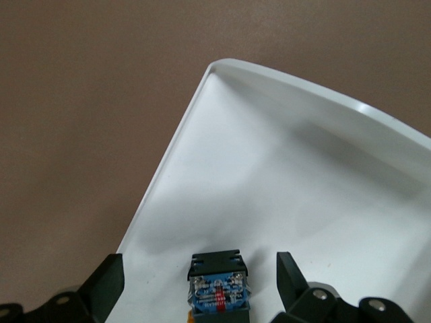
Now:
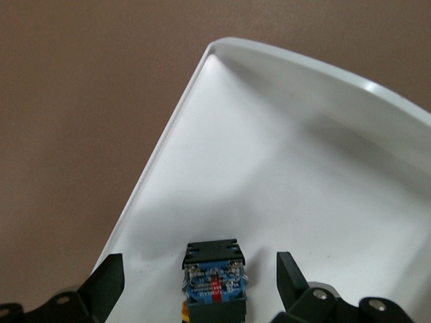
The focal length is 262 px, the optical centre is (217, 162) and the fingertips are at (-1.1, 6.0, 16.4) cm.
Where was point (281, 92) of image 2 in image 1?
[276, 105]
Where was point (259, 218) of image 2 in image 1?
[258, 221]
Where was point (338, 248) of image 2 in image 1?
[338, 254]
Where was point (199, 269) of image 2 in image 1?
[203, 281]
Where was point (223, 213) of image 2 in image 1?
[224, 220]
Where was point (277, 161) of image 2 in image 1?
[271, 167]
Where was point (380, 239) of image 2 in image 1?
[379, 245]
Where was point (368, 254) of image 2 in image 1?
[367, 259]
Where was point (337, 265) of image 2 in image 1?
[337, 270]
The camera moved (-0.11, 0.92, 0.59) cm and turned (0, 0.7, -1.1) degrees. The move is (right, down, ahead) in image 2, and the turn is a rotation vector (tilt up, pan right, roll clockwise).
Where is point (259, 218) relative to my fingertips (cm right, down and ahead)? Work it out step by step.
In image 1: (258, 221)
Lens distortion: small
Without the rotation = (258, 221) rotated by (0, -0.7, 1.1) degrees = (254, 222)
Parallax in x = 254 - 259 = -5 px, too small to triangulate
Depth ≈ 17.0 cm
Right of the camera = (x - centre x) * depth / focal length = (259 - 217) * 17.0 / 262 = 2.7 cm
Down from the camera = (y - centre y) * depth / focal length = (218 - 162) * 17.0 / 262 = 3.6 cm
Offset = (right, down, depth) - fingertips = (2.7, 3.6, 17.0) - (-1.1, 6.0, 16.4) = (3.8, -2.4, 0.6) cm
Between the fingers? no
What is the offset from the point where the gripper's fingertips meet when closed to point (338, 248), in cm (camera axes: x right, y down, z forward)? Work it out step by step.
In image 1: (338, 254)
Lens distortion: small
Without the rotation = (338, 254) rotated by (0, -0.7, 1.1) degrees = (332, 256)
Parallax in y = 256 - 248 = 8 px, too small to triangulate
Depth ≈ 17.6 cm
Right of the camera = (x - centre x) * depth / focal length = (338 - 217) * 17.6 / 262 = 8.1 cm
Down from the camera = (y - centre y) * depth / focal length = (248 - 162) * 17.6 / 262 = 5.8 cm
Offset = (right, down, depth) - fingertips = (8.1, 5.8, 17.6) - (-1.1, 6.0, 16.4) = (9.2, -0.2, 1.2) cm
Between the fingers? no
